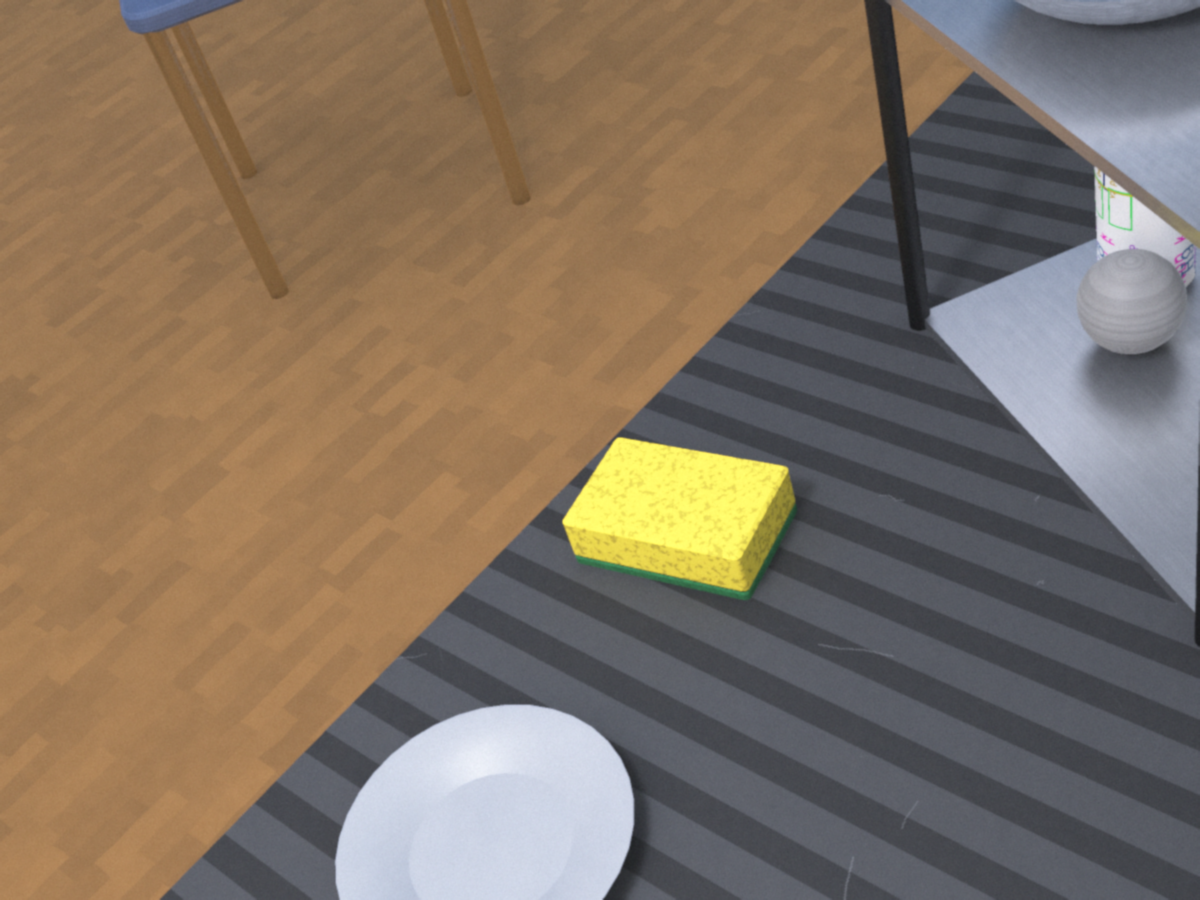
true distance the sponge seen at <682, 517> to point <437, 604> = 3.1 ft
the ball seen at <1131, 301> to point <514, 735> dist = 1.3 ft
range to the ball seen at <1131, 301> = 2.6 ft
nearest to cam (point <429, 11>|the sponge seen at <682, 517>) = the sponge seen at <682, 517>
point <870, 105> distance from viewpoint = 7.3 ft
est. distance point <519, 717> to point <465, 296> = 4.7 ft
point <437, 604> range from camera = 5.6 ft
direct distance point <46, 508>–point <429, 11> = 3.3 ft
